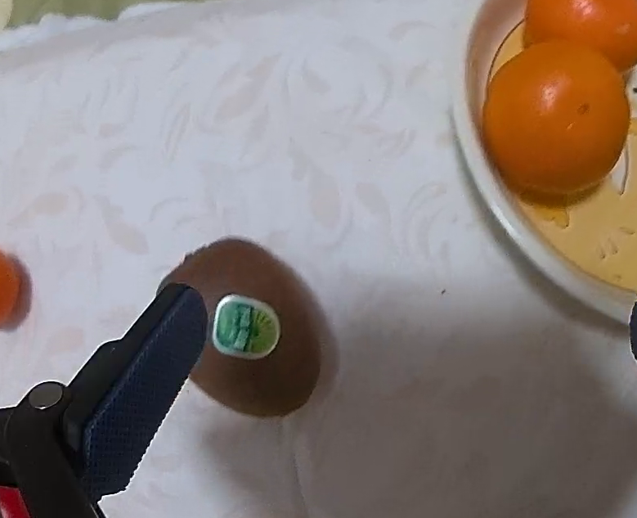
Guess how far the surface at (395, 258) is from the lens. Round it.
Around 20 cm

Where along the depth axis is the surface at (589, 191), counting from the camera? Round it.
Around 19 cm

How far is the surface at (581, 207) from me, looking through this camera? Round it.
Around 19 cm

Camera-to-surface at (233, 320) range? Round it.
Around 16 cm

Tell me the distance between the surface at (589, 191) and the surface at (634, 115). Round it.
Around 5 cm

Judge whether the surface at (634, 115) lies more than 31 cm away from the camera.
No

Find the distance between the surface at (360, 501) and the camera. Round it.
Around 18 cm

